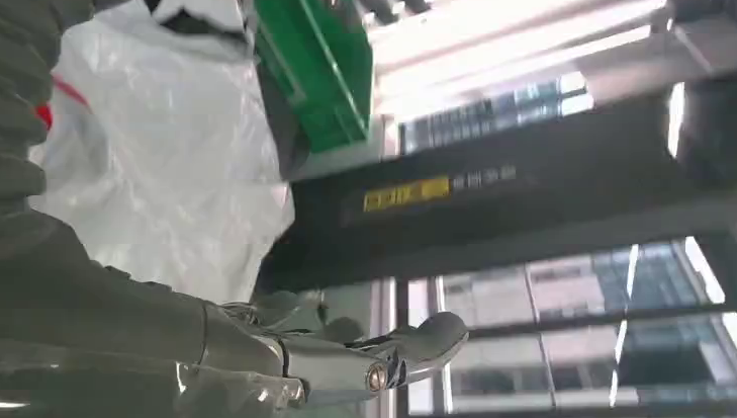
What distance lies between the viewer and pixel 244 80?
1.192ft

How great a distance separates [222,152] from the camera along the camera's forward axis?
333 millimetres

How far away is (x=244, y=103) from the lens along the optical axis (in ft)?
1.180

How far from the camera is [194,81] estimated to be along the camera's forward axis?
1.024 ft

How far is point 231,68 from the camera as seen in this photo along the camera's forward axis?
1.144 feet

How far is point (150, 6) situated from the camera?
10.45 inches
